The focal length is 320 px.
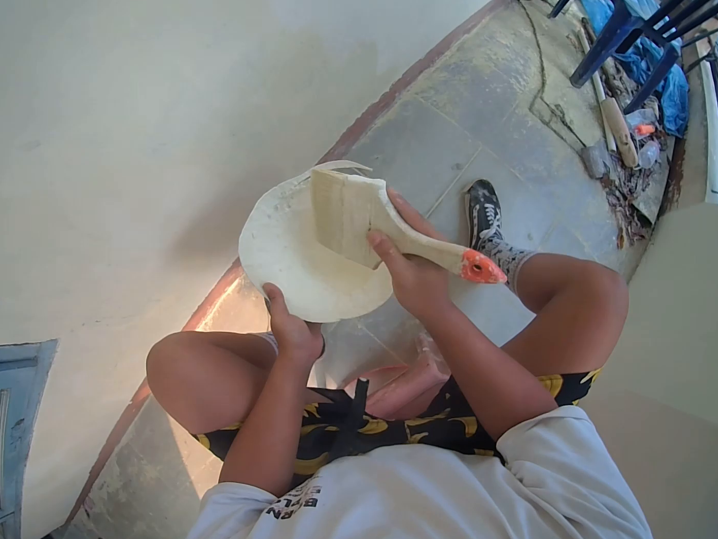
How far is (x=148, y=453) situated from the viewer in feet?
2.537

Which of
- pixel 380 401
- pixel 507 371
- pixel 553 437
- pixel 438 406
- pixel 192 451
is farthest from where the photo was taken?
pixel 192 451

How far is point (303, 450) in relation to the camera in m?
0.381

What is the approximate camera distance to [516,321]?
0.737 m

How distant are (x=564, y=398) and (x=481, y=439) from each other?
0.132m

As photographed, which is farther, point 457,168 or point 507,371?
point 457,168

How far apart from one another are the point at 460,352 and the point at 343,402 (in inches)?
9.42

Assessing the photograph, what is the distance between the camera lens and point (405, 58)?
646 mm

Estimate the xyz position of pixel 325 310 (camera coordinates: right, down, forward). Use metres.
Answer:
(-0.046, 0.055, 0.425)

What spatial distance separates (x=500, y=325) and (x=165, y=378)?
29.68 inches

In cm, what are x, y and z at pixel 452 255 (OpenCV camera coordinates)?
(8.4, -1.3, 27.7)

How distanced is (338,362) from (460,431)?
0.429 meters

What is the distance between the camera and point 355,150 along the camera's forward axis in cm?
81.1

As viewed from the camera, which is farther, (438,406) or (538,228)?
(538,228)

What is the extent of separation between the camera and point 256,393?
1.292 ft

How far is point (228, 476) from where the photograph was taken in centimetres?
31.0

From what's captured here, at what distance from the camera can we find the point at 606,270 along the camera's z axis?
0.352 metres

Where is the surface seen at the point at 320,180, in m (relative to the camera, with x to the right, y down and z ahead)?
(-0.039, -0.093, 0.319)

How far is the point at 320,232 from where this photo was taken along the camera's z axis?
360 mm

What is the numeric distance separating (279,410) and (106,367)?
0.425 meters

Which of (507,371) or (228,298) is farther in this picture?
(228,298)

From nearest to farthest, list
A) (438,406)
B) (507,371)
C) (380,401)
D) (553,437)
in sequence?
(553,437) → (507,371) → (438,406) → (380,401)

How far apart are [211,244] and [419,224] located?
431 mm
